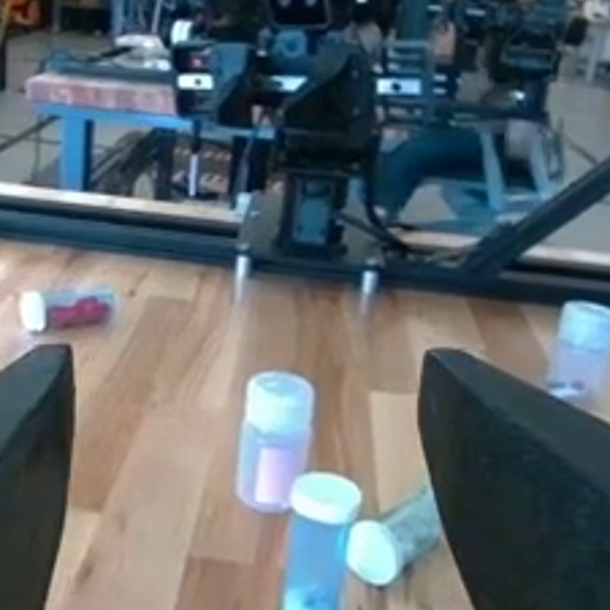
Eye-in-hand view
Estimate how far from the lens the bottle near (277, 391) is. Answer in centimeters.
I'd estimate 42.1 cm.
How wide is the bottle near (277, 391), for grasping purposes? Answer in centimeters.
Something like 3.1 cm.
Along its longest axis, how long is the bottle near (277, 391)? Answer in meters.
I'd put the bottle near (277, 391) at 0.069 m.
